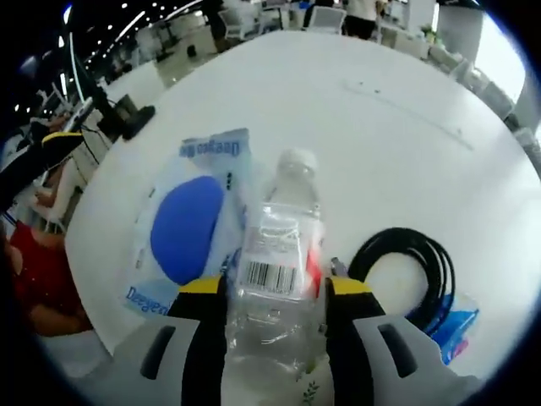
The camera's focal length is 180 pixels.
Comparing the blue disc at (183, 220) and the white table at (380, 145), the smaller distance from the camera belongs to the blue disc.
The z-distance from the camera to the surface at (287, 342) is 10 cm.
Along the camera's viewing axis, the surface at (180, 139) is 24 cm out.
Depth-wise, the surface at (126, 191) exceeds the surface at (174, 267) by 7 cm.
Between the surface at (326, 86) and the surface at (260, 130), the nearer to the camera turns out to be the surface at (260, 130).
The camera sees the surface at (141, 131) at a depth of 28 cm.
